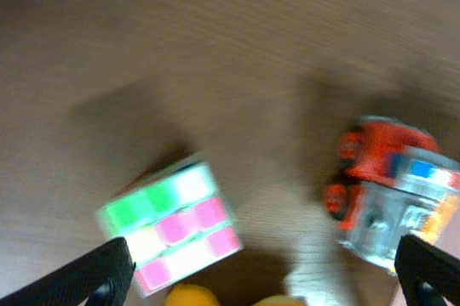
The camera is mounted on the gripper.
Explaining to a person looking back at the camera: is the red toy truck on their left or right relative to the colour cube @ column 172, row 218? left
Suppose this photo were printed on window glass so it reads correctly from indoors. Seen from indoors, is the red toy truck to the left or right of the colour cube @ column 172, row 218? right
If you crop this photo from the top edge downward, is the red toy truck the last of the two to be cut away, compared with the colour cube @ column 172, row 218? no
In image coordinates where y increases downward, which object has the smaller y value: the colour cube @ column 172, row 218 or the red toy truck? the red toy truck
